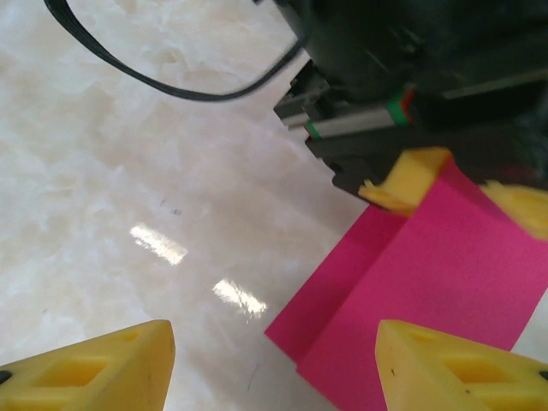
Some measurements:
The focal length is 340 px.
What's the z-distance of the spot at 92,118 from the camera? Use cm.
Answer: 20.3 centimeters
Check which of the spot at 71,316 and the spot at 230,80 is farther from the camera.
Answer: the spot at 230,80
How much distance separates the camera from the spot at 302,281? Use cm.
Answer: 17.3 centimeters
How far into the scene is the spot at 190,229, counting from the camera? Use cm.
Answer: 18.1 centimeters
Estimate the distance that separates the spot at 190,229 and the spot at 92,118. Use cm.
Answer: 9.5 centimeters
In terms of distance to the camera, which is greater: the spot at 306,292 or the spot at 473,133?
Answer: the spot at 306,292
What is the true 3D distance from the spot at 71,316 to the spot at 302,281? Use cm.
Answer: 11.7 centimeters
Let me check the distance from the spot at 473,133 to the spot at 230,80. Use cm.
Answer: 16.8 centimeters
